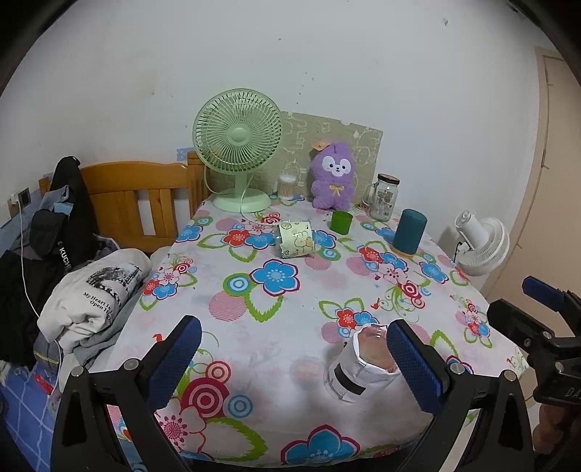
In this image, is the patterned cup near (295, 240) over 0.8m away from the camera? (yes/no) no
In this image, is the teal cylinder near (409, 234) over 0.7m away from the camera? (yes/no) no
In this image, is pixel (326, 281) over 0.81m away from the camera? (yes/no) no
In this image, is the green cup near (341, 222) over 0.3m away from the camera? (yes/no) yes
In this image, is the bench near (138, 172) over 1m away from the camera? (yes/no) no
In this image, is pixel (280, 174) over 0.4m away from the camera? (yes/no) yes
